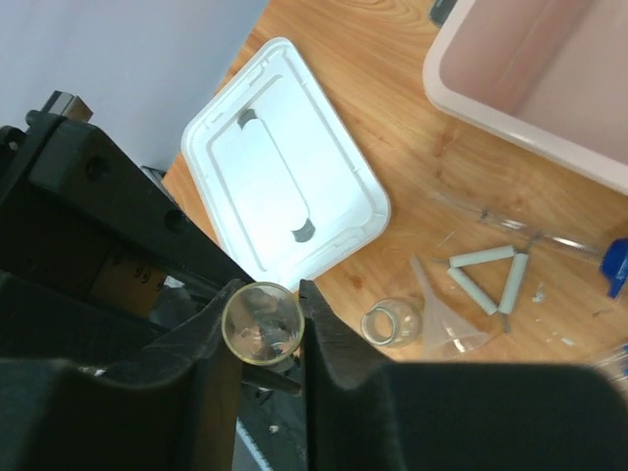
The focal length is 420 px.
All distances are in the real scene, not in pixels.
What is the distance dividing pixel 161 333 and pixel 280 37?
1.587ft

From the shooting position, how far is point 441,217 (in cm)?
42.4

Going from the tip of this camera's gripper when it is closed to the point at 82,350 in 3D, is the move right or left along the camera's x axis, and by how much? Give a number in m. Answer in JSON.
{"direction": "left", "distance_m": 0.053}

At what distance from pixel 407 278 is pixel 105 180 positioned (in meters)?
0.359

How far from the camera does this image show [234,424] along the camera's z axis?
3.64 inches

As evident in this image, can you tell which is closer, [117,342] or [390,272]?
[117,342]

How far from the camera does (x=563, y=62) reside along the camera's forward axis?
0.378 m

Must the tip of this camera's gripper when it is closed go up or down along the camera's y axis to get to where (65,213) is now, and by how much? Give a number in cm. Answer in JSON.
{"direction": "up", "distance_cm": 2.5}

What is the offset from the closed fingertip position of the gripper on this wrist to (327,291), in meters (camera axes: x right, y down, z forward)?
(0.029, 0.046, 0.336)

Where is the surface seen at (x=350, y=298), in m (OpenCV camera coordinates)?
(0.040, 0.069, 0.468)

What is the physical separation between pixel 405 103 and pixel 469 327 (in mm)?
236

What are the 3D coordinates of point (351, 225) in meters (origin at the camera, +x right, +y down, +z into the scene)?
(0.041, -0.011, 0.466)

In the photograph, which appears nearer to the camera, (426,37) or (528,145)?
(528,145)

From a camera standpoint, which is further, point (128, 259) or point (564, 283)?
point (564, 283)

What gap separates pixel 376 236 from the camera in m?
0.444

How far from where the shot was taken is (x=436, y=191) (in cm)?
42.9

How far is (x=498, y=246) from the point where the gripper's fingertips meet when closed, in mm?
302

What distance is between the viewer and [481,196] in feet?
1.334

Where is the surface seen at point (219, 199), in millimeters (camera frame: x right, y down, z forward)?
(-131, -49, 574)

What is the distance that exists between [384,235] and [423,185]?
0.065 meters

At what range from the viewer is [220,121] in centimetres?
58.4

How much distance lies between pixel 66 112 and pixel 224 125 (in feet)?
1.574

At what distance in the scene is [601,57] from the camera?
14.31 inches

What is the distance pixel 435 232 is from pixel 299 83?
248mm

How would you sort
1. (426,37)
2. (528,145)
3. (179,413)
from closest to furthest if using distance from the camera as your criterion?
(179,413)
(528,145)
(426,37)

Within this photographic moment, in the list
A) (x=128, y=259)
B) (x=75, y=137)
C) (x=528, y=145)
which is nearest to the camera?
(x=75, y=137)

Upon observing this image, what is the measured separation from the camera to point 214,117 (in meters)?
0.589
